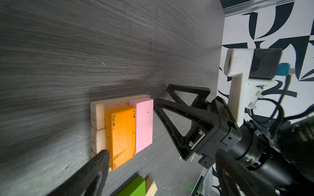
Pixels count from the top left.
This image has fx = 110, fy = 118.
The side-to-side move that centers the gripper on the pink block near (144, 122) is 0.02m left.
The side-to-side move that centers the gripper on the orange block near (121, 135) is 0.04m left.
The axial distance from the jaws to the pink block near (144, 122) is 0.05m.
The approach depth from the fingertips to the orange block near (121, 135) is about 0.02m.
